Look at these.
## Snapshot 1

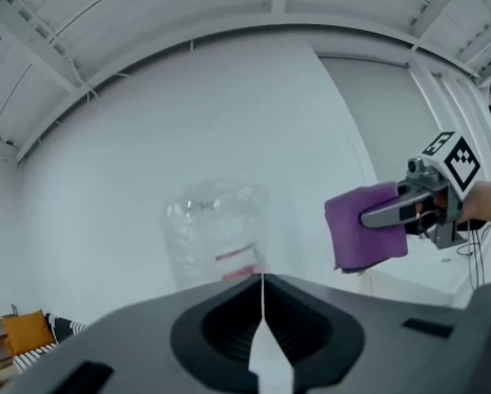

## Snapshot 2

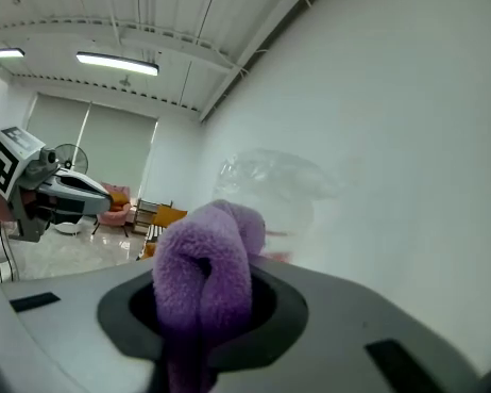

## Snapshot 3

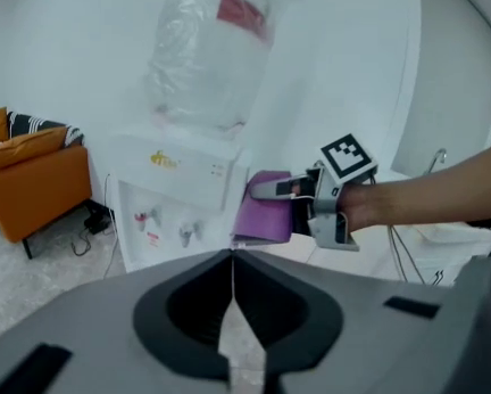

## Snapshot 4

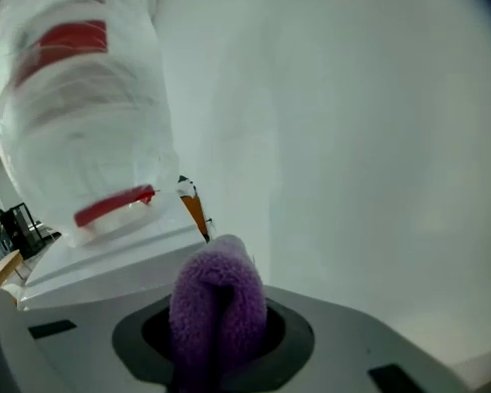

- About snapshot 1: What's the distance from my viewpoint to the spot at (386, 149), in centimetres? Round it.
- Depth: 93 cm.
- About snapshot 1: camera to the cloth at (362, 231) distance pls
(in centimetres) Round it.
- I'd estimate 20 cm.
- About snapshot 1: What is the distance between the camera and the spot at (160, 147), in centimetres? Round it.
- Roughly 94 cm from the viewpoint.
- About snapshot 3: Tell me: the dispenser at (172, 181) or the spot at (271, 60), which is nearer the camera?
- the dispenser at (172, 181)
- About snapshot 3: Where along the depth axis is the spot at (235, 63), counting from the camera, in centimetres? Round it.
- Around 27 cm.
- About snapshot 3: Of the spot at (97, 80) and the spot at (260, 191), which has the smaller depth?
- The spot at (260, 191), I think.
